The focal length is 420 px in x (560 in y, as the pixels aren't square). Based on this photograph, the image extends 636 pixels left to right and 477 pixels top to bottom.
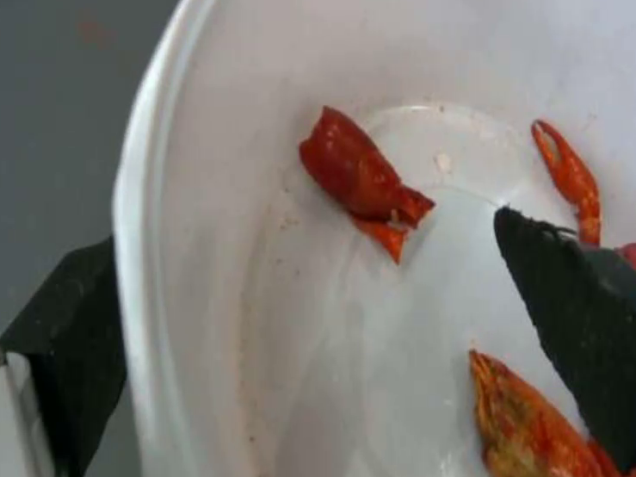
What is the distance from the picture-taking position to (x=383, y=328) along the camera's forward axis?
7.01 inches

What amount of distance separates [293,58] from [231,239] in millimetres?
54

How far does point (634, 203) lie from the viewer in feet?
0.622

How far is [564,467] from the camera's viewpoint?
14.2cm

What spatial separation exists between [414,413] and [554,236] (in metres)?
0.086

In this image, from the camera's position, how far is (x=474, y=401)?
174 mm

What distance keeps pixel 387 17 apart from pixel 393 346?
0.101m

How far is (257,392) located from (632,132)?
18.0cm

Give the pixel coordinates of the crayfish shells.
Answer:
(363, 176)

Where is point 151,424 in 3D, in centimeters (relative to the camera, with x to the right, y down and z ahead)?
(-2.7, 2.3, 6.8)

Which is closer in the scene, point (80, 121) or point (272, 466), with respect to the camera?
point (272, 466)

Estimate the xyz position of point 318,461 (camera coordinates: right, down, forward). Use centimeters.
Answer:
(0.0, 6.2, 15.8)

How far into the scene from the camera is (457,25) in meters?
0.182

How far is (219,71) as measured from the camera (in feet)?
0.369

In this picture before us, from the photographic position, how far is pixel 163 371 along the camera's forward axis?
0.234 ft

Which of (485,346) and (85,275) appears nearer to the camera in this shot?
(85,275)

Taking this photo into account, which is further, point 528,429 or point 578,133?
point 578,133

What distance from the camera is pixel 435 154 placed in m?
0.204
